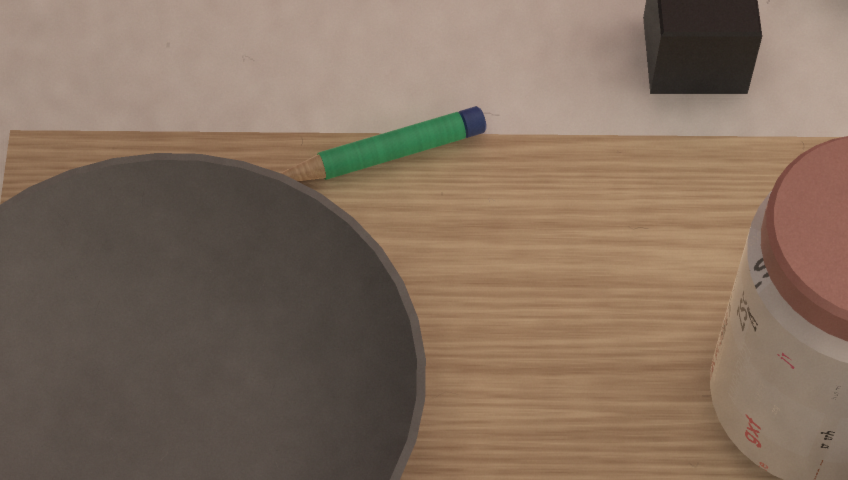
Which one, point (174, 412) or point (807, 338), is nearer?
point (807, 338)

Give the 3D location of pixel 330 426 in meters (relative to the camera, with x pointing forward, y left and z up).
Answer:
(0.685, 0.032, -0.064)

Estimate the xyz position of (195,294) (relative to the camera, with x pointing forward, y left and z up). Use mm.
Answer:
(717, 83, -20)

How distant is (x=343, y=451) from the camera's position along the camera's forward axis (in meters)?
0.68

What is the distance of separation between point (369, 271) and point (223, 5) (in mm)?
163

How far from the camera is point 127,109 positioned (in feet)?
2.52

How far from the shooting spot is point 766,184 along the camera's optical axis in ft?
2.47

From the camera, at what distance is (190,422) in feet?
2.27

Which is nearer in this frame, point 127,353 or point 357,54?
point 127,353

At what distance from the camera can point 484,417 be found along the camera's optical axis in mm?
699

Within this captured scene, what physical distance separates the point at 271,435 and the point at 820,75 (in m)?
0.27

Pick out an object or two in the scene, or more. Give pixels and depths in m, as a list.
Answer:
- pen (391, 145): 0.749 m

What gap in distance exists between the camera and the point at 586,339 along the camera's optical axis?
0.72 meters

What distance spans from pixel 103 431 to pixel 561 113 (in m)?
0.22

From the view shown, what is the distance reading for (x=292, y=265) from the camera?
709 millimetres

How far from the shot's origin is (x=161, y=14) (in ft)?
2.61

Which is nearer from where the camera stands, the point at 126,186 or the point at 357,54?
the point at 126,186

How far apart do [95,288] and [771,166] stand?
259mm
